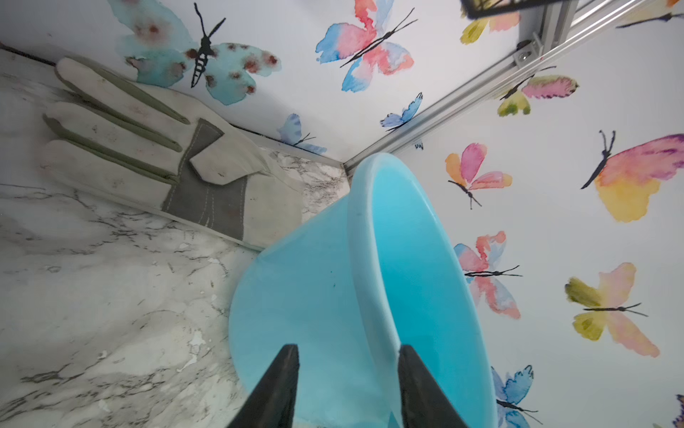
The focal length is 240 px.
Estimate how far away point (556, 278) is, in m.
0.400
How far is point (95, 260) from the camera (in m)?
0.171
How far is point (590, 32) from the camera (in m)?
0.357
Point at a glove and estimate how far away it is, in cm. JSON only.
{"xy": [146, 149], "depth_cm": 21.4}
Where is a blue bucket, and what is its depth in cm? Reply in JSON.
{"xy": [357, 287], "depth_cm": 11.6}
